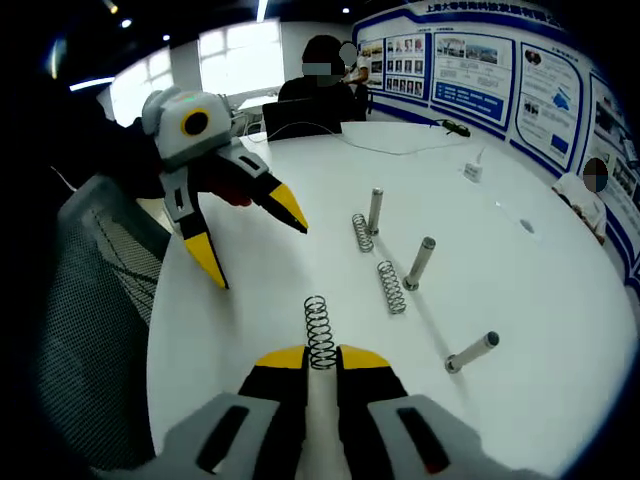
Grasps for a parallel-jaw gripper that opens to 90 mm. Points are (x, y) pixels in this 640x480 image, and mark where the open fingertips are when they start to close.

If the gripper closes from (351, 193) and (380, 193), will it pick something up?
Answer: No

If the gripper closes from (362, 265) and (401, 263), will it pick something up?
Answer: No

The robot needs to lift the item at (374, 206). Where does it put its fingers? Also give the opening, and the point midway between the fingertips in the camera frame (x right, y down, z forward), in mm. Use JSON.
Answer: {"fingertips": [[351, 212], [395, 211]], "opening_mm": 53, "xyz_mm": [57, -40, 230]}

